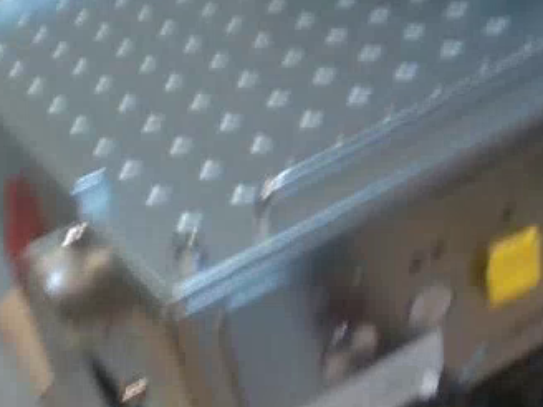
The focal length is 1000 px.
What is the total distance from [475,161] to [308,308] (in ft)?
0.204

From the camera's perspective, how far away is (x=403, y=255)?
290 millimetres

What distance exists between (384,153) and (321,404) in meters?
0.077

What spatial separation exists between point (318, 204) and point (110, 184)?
6.8cm

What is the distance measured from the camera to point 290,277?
0.268 m

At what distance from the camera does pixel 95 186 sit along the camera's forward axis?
29.9 centimetres

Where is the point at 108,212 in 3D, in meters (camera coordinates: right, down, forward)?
(-0.047, 0.003, 0.291)

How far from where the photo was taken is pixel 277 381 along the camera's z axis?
284 mm

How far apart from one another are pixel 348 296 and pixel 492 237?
5.4cm

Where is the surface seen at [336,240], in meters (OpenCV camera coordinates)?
(0.018, 0.010, 0.272)

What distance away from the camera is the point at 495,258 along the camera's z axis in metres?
0.312

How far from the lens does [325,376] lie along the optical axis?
11.57 inches

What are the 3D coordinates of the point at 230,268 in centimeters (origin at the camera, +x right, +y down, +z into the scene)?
(-1.0, 1.7, 26.0)

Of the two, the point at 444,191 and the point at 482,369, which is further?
the point at 482,369

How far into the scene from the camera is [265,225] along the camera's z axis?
27.0 cm

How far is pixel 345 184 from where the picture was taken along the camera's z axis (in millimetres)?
279

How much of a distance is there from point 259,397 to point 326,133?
0.266 ft

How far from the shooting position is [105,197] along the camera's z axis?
0.970ft

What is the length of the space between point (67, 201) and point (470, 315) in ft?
0.432
